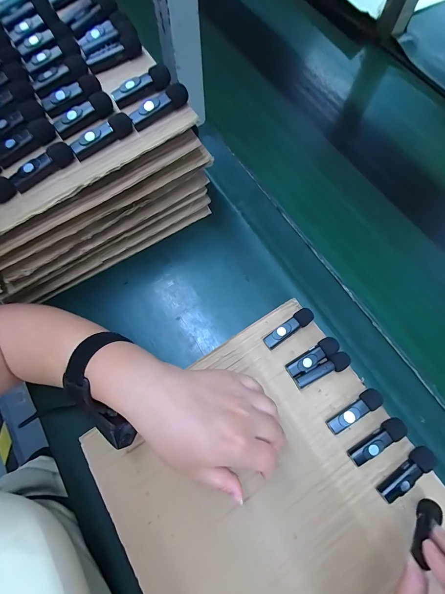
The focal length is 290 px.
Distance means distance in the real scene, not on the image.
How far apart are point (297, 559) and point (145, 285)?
0.340 metres

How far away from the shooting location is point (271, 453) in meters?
0.235

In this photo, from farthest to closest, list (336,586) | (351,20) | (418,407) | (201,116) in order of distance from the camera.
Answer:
(351,20), (201,116), (418,407), (336,586)

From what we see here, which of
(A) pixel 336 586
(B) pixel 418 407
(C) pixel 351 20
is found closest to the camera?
(A) pixel 336 586

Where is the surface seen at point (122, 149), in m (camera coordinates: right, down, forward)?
(-0.102, -0.151, 0.293)

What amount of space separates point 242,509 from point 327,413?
5.06 inches

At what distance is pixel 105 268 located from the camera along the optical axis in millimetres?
400

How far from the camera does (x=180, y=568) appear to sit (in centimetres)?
26.9

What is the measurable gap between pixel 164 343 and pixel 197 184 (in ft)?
0.683

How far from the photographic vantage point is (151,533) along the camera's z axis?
280 mm

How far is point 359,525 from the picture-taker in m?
0.277

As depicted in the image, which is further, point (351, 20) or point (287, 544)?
point (351, 20)

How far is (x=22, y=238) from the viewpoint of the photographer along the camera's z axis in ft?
0.964

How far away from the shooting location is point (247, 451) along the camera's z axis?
0.216 meters

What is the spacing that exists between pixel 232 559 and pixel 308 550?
2.88 inches

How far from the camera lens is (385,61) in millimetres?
588

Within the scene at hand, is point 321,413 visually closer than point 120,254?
Yes

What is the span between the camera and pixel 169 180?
32.8 centimetres

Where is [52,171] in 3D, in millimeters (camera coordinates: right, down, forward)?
(-171, -126, 287)

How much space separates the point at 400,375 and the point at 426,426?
0.189ft

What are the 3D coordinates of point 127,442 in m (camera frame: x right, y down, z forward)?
(-0.091, 0.141, 0.276)

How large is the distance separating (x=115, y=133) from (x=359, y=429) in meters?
0.397

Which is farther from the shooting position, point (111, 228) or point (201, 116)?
point (201, 116)
